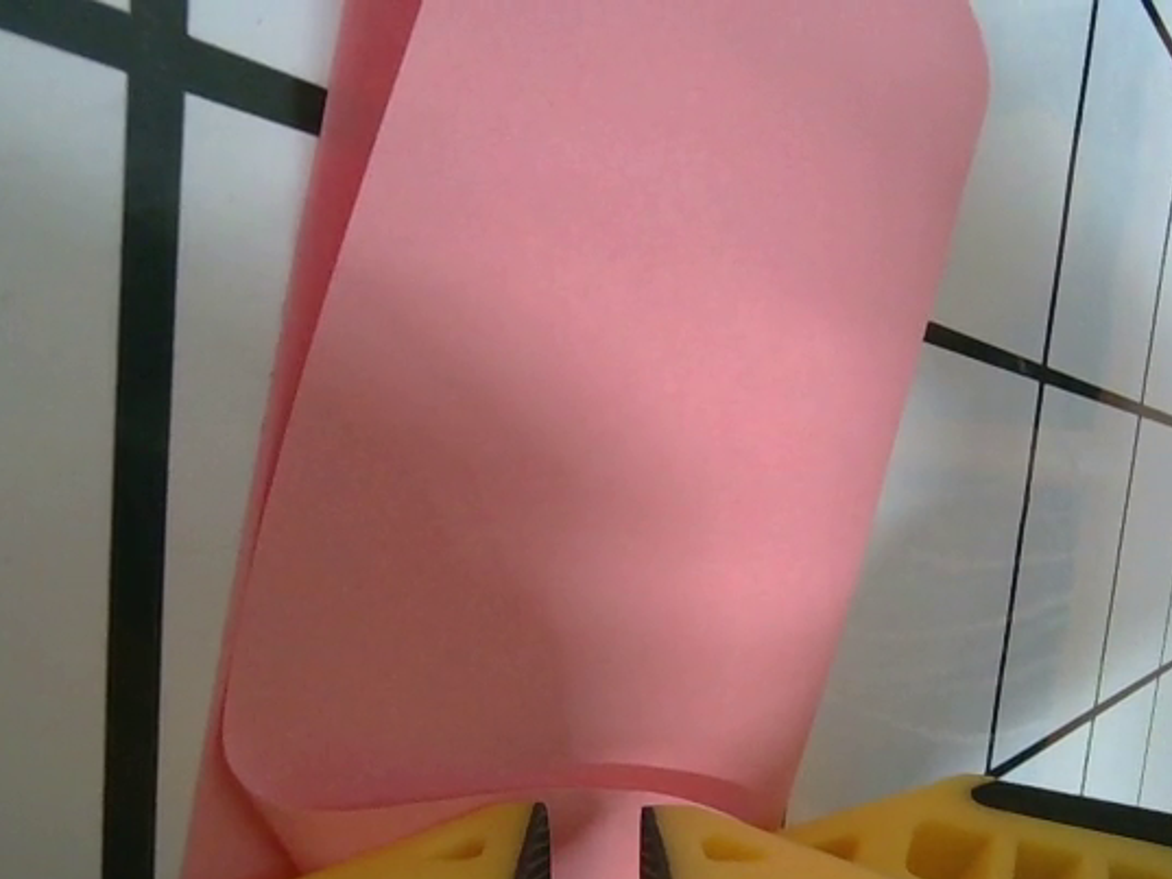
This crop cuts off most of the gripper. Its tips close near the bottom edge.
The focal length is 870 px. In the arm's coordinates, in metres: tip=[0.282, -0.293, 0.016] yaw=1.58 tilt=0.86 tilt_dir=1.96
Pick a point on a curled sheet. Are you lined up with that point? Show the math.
Curled sheet: at (620, 251)
Going straight down, the gripper lands at: (538, 815)
Gap right in the image ≈ 0.013 m
Gap up in the image ≈ 0.064 m
Image right, in the arm's axes = (cos(yaw), sin(yaw)) = (cos(1.58), sin(1.58)) = (-0.009, 1.000)
Image up, in the arm's axes = (-sin(yaw), cos(yaw)) = (-1.000, -0.009)
Move = gap right × image right + gap up × image up = 0.013 × (-0.009, 1.000) + 0.064 × (-1.000, -0.009) = (-0.064, 0.012) m
Target = tip + move = (0.282, -0.293) + (-0.064, 0.012) = (0.218, -0.281) m
Distance to move = √((-0.064)² + 0.012²) = 0.065 m
Lined up (within 0.02 m)? 0.065 ≥ 0.02, so no
